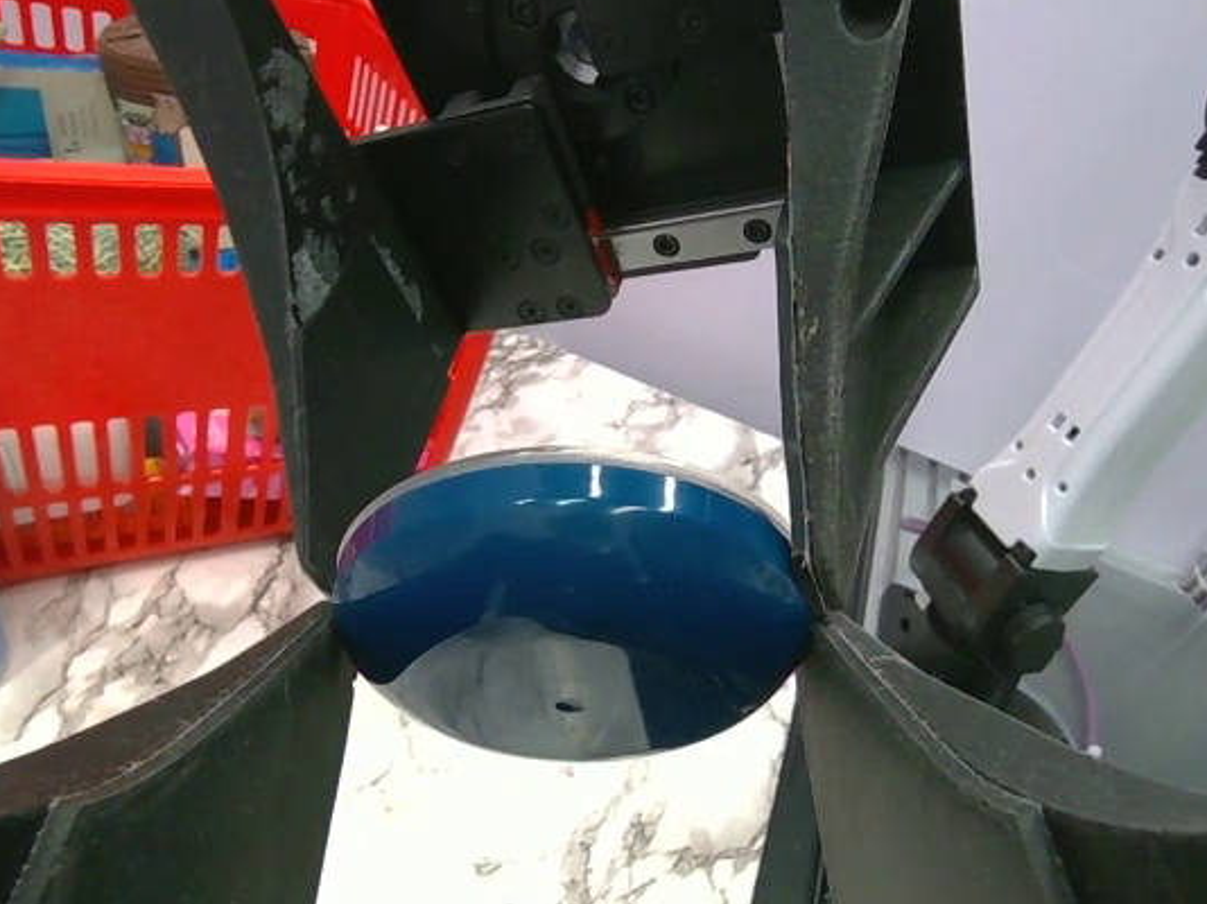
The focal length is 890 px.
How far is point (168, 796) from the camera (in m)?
0.085
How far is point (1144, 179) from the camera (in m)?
0.629
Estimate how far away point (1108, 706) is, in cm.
61.6
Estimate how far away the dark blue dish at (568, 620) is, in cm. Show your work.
Actual size ≈ 6.7 cm
Edge pixels: (335, 606), (810, 606)
Size in the image = 810 - 335 = 475 px
Depth = focal length × actual size / size in the image = 890 × 6.7 / 475 = 12.6 cm
